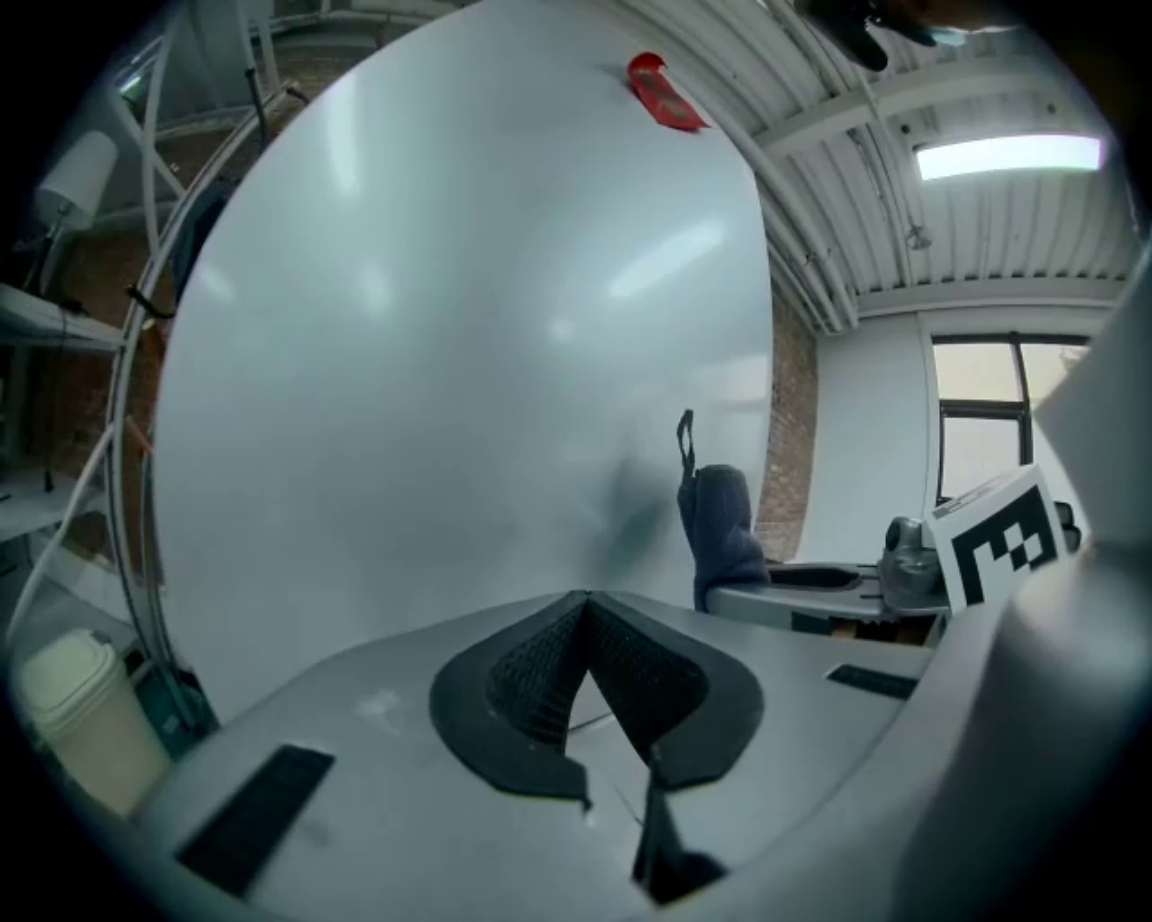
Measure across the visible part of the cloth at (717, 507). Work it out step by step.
True span ≈ 4.3 cm
Opposite edges: (680, 513), (750, 502)
Span in pixels = √((750 − 680)² + (513 − 502)²) = 71 px
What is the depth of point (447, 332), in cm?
11.8
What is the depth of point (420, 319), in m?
0.110
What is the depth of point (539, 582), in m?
0.154
